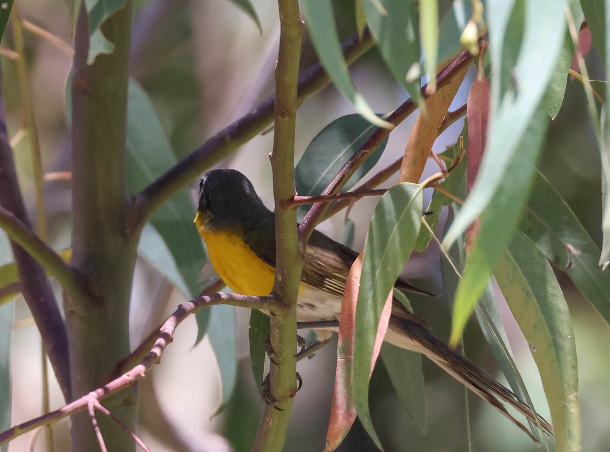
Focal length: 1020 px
the narrow willow-like leaf at 381,277 observed depth ... 42.2 cm
